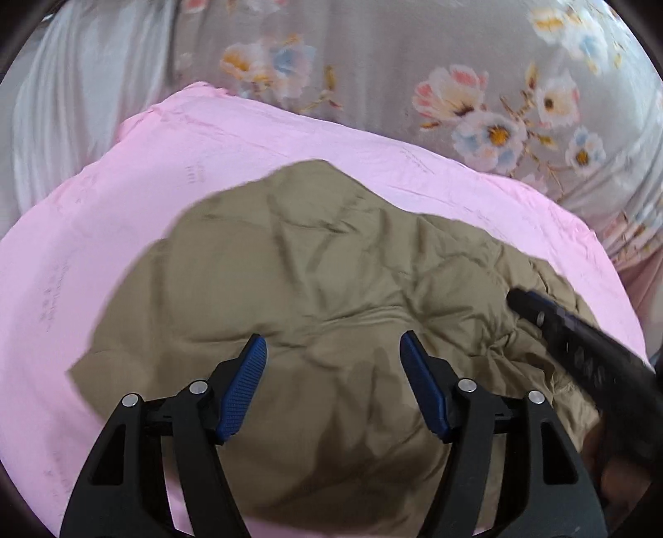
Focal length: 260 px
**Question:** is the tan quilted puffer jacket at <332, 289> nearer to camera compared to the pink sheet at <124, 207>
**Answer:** yes

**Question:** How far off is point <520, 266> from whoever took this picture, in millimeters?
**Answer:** Point <520, 266> sits about 217 mm away.

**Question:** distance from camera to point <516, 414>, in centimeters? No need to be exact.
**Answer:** I'd estimate 5 cm.

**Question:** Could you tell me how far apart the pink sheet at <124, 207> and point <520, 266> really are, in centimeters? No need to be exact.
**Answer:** My estimate is 50 cm.

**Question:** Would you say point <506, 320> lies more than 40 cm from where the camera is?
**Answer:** no

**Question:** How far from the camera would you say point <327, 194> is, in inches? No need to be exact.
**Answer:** Looks like 9 in.

